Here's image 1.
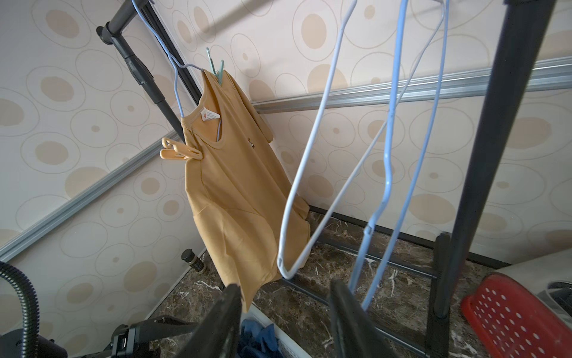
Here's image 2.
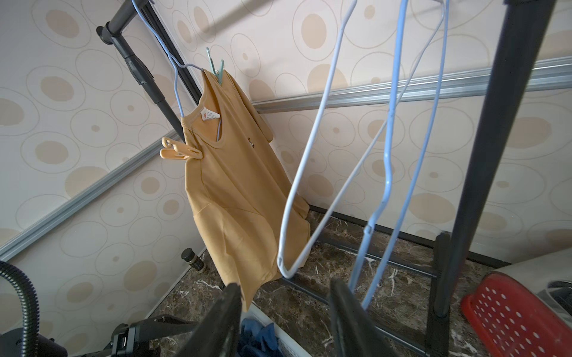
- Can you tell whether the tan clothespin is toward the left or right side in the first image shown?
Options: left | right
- left
